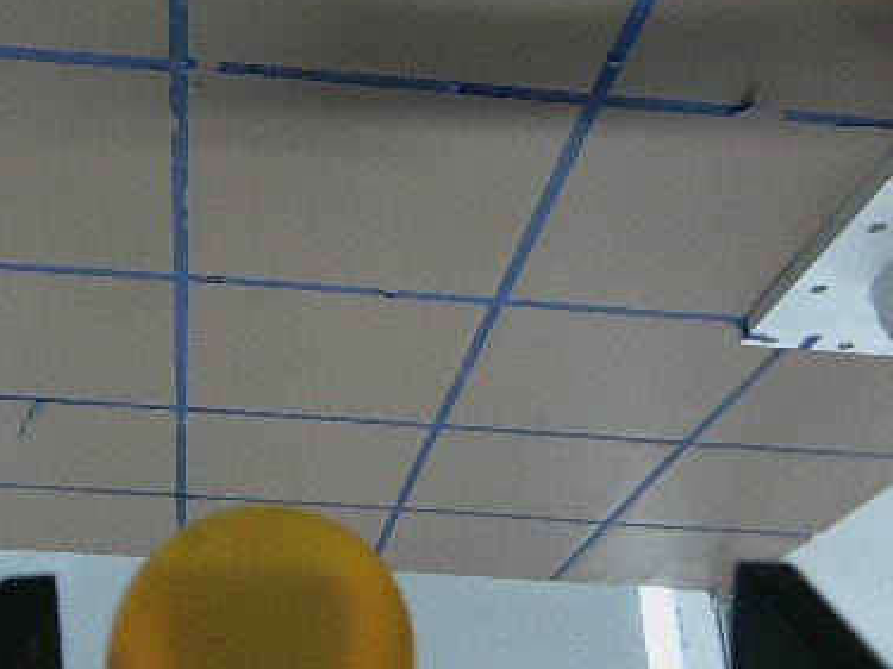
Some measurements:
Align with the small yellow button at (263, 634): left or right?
left
